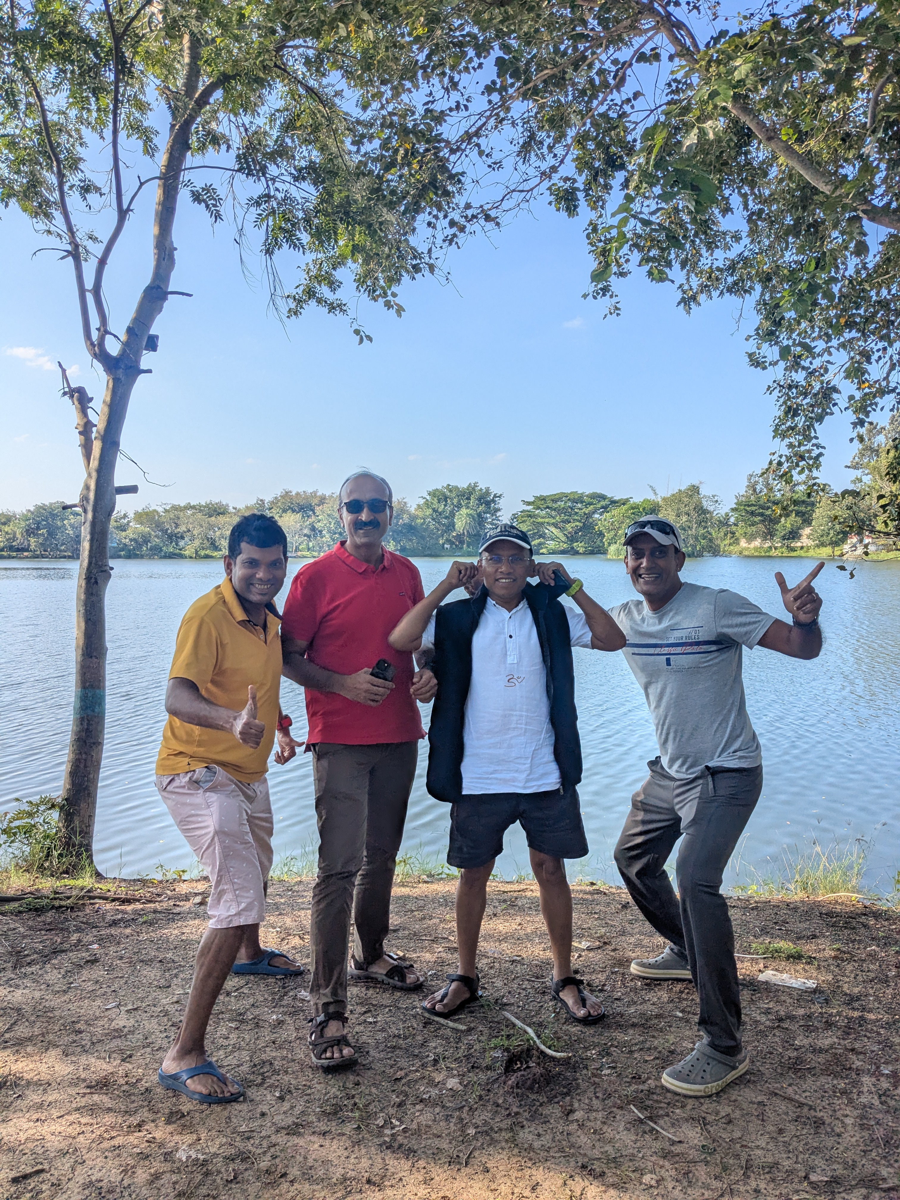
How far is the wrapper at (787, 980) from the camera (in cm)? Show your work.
Opposite edges: (759, 974), (816, 987)
Real size ≈ 20.2 cm
Apparent size = sqrt((816 - 759)^2 + (987 - 974)^2) = 58 px
Focal length ≈ 940 px
Distance from the camera = focal length * real size / apparent size = 940 * 20.2 / 58 = 327.4 cm
